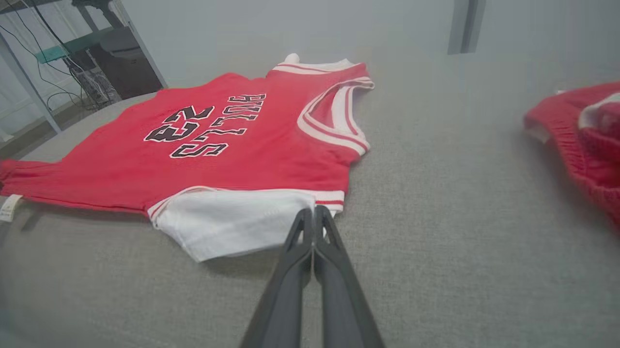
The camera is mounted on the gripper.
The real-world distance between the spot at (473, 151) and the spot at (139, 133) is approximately 39.7 cm.
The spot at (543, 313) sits 11.5 cm from the camera.
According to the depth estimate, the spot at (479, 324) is 12.0 cm from the camera.
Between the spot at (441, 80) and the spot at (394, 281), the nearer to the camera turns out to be the spot at (394, 281).
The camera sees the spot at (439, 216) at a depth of 16.2 cm.
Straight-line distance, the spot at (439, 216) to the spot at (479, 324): 6.4 cm.
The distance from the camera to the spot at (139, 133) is 32.8 cm.
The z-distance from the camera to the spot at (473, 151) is 19.5 cm.
